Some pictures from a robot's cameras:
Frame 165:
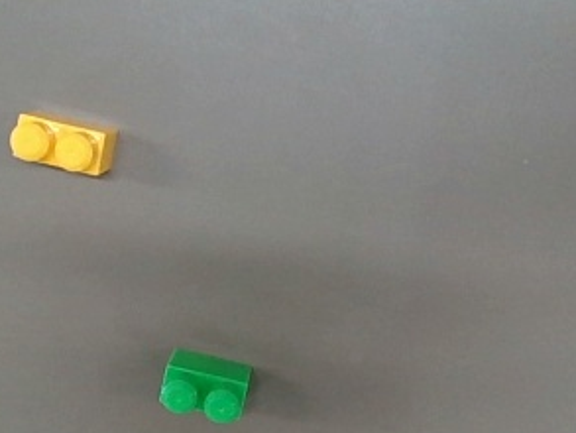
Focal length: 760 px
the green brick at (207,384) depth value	0.56 m
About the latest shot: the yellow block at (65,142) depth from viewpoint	0.53 m
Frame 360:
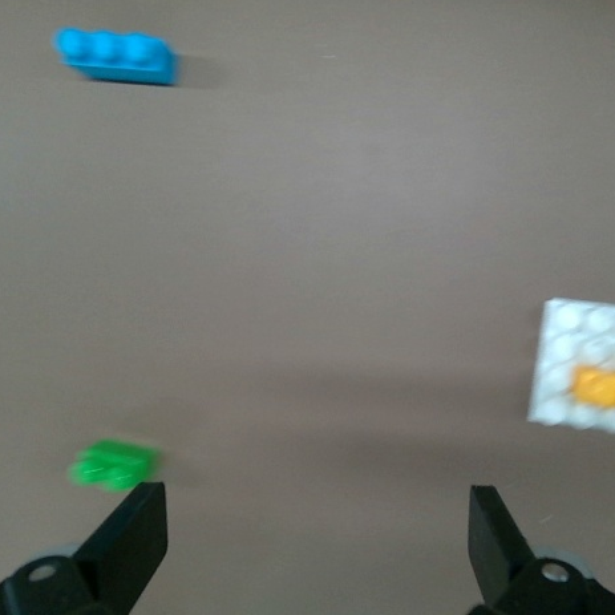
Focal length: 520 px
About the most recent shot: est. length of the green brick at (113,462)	0.08 m
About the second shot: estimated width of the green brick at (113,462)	0.05 m
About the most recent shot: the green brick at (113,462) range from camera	0.53 m
